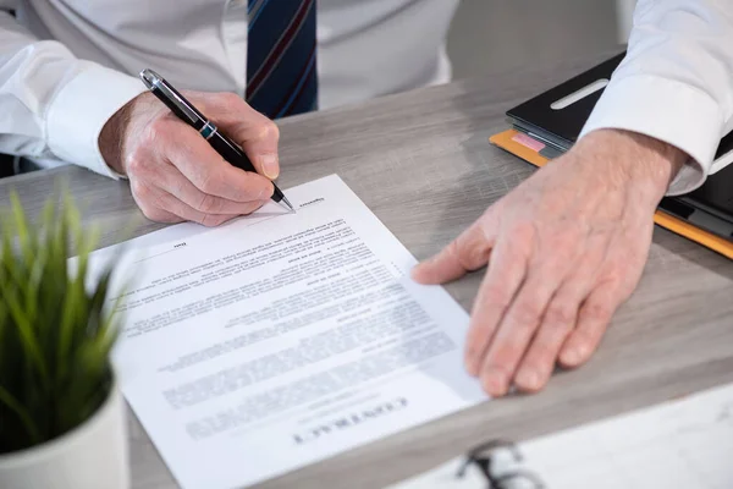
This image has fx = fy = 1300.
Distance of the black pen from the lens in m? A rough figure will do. 0.78 meters
